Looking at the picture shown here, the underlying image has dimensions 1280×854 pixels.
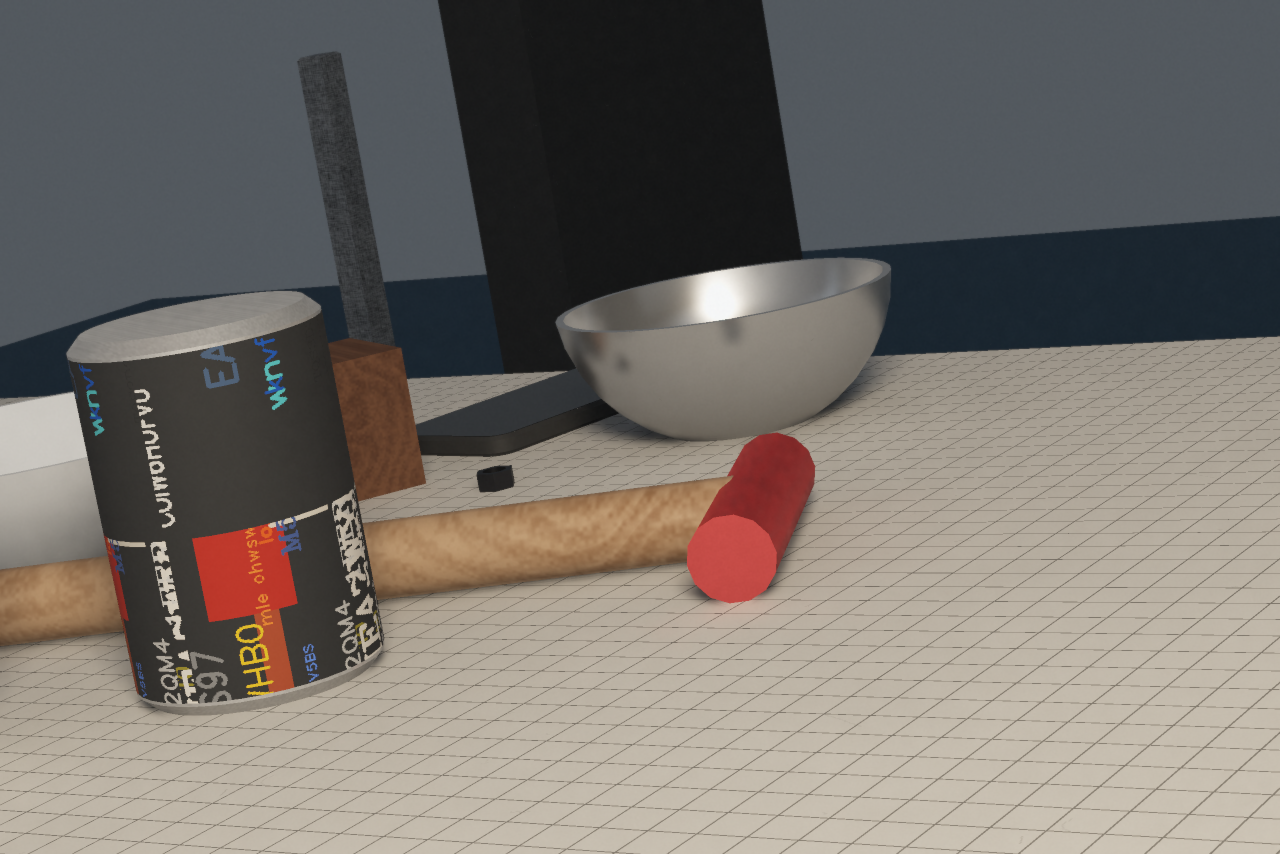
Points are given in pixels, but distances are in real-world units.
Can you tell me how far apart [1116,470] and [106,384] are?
1.078 feet

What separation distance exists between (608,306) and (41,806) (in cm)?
43.3

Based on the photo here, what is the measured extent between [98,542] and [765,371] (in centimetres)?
24.5

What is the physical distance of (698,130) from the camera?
3600mm

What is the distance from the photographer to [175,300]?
7196 mm

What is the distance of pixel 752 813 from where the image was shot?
0.664 meters

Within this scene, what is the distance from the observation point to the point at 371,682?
83.1 centimetres

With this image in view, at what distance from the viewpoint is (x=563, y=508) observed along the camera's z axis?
2.966ft

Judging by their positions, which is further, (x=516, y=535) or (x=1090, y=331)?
(x=1090, y=331)

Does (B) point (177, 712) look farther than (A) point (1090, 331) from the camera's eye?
No

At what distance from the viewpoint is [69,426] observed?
3.706 ft

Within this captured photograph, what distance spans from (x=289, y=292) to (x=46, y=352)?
19.461ft

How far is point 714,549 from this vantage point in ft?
2.782

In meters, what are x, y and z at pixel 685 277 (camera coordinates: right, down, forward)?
(0.018, -0.060, 1.162)

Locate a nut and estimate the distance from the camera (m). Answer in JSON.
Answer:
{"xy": [495, 478], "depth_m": 1.062}

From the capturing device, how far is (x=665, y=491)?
2.950ft

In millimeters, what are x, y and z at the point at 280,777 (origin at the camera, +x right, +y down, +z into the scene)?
(-94, 91, 754)

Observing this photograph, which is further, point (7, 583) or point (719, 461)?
point (719, 461)

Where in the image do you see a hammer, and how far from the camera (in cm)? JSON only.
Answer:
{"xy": [510, 544], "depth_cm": 90.3}
